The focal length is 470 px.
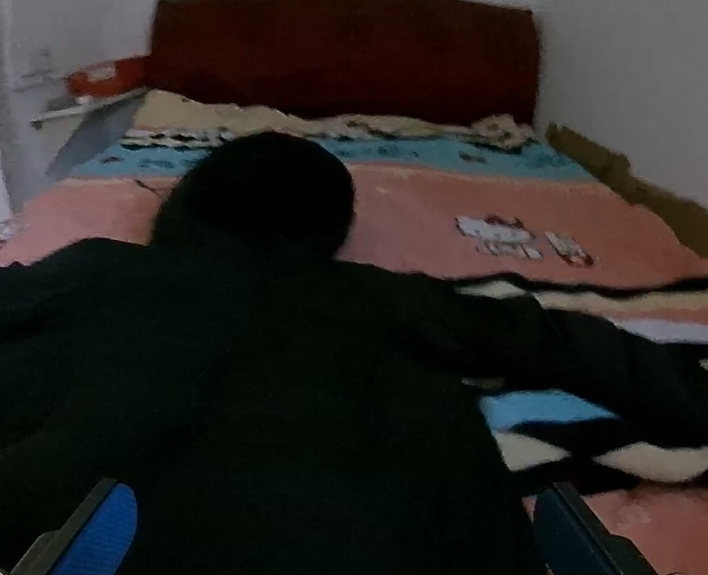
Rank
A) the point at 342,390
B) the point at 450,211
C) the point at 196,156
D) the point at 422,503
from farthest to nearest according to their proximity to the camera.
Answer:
the point at 196,156
the point at 450,211
the point at 342,390
the point at 422,503

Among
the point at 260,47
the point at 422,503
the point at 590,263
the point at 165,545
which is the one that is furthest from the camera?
the point at 260,47

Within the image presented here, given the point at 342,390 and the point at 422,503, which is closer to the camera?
the point at 422,503

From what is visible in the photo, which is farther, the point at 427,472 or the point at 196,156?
the point at 196,156

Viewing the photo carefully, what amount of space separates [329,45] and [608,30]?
961mm

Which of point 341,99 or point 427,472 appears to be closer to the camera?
point 427,472

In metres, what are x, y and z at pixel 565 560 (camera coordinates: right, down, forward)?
(0.048, 0.059, 0.083)

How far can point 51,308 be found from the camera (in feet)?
1.42

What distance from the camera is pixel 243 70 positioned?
1573 millimetres

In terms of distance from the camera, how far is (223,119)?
60.62 inches

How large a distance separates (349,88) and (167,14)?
782 millimetres

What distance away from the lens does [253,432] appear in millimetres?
297

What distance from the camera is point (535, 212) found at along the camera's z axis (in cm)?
95.7

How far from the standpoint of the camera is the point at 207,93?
5.229 ft

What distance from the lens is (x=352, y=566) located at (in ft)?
0.63

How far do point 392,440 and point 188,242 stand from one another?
39.5cm

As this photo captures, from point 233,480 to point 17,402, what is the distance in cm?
21.4

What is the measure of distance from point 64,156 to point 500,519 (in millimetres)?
1714

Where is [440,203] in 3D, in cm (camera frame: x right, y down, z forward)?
(18.0, -17.5, 95.3)

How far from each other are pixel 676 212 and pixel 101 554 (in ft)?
3.73

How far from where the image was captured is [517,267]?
70.4 cm

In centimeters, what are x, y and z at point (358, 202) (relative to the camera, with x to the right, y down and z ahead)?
(1.0, -16.7, 91.0)

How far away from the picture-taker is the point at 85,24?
4.725ft
